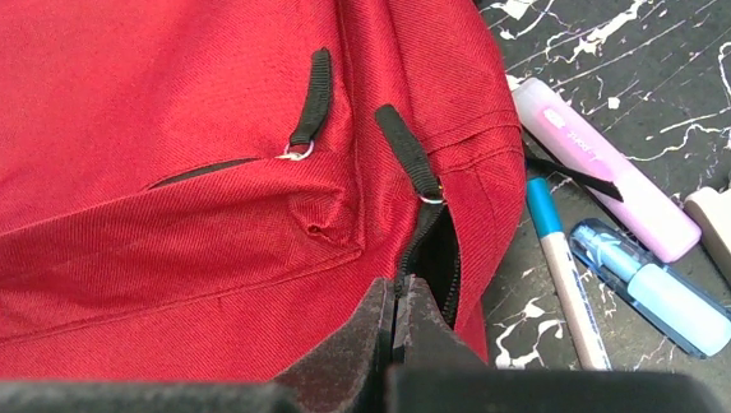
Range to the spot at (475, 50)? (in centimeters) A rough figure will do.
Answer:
About 23 centimeters.
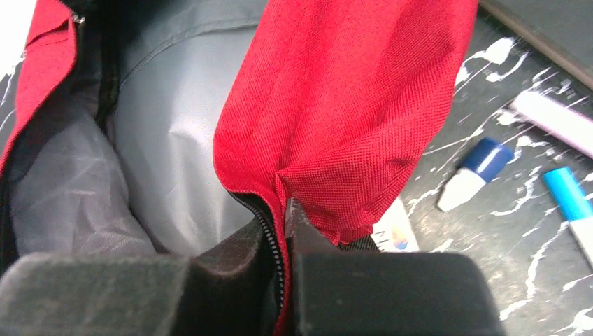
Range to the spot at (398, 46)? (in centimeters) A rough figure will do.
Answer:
About 17 centimeters.
